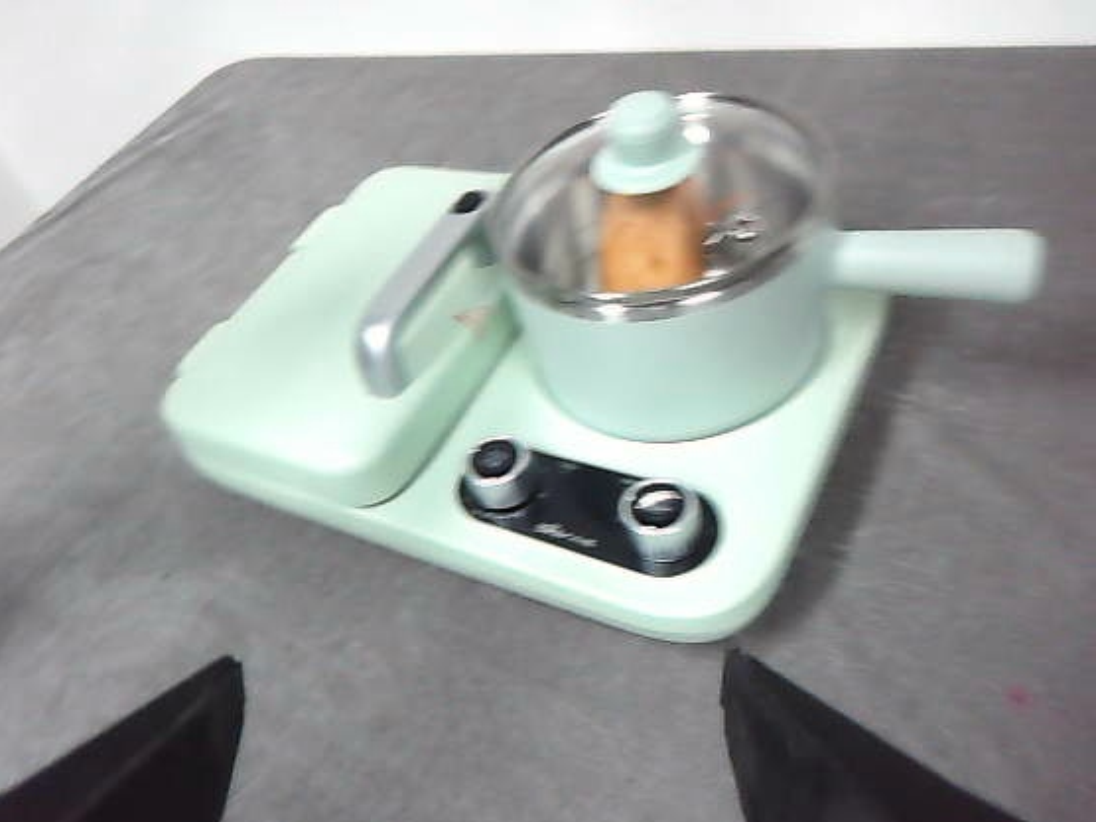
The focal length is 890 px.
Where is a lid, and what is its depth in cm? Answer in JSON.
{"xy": [655, 138], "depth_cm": 38.4}
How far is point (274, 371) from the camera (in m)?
0.504
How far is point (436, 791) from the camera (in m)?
0.411
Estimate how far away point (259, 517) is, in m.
0.559
